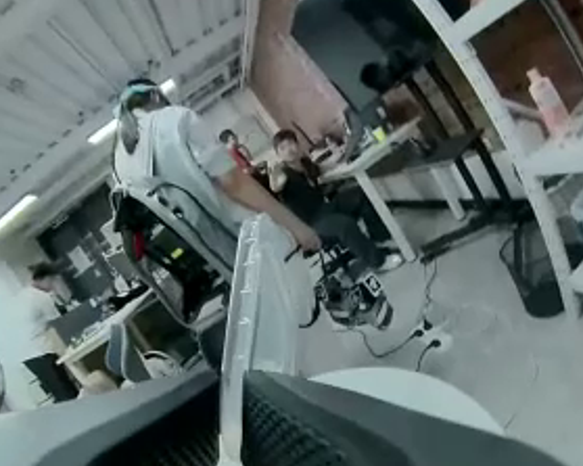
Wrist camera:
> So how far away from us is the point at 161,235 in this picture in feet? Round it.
roughly 3 ft
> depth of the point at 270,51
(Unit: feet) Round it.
roughly 11 ft
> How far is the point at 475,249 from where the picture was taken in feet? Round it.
roughly 5 ft
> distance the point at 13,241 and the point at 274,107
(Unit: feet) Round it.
roughly 15 ft
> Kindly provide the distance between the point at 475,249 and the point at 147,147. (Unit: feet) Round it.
roughly 5 ft
